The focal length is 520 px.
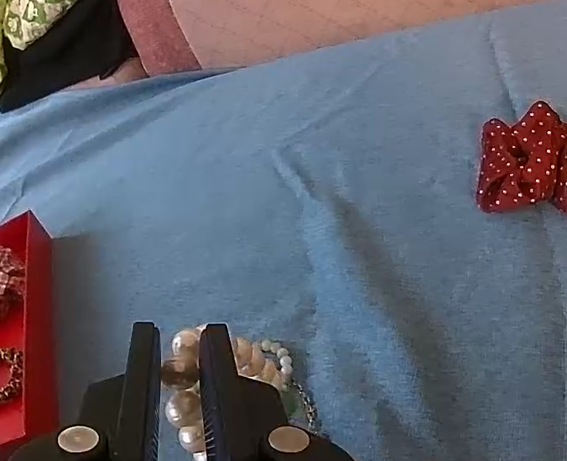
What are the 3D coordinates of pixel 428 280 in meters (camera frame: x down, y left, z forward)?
(0.027, -0.079, 0.271)

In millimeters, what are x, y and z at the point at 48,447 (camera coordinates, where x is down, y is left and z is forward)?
(36, 37, 72)

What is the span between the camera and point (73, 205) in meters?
0.458

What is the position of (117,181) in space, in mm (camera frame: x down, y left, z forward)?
(-45, 153, 459)

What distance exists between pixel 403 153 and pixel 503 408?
19.7 cm

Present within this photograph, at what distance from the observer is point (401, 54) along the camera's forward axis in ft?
1.495

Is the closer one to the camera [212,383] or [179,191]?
[212,383]

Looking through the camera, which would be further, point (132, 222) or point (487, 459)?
point (132, 222)

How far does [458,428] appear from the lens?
207 mm

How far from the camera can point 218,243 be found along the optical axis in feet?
1.150

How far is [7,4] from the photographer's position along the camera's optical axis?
2.075ft

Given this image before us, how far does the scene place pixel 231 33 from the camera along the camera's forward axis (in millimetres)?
560

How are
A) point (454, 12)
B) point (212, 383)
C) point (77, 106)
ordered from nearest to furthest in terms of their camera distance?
point (212, 383) < point (454, 12) < point (77, 106)

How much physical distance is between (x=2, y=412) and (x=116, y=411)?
0.265 metres

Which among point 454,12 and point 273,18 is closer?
point 454,12

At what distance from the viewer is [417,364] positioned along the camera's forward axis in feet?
0.775

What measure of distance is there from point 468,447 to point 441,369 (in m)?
0.042

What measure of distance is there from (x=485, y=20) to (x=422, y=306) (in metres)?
0.335

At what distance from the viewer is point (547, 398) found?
20.0 cm

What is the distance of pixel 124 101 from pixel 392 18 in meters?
0.328

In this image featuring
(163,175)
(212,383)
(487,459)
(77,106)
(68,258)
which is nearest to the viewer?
(212,383)

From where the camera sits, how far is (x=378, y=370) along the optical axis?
24.2cm

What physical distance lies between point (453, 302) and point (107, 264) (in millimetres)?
253
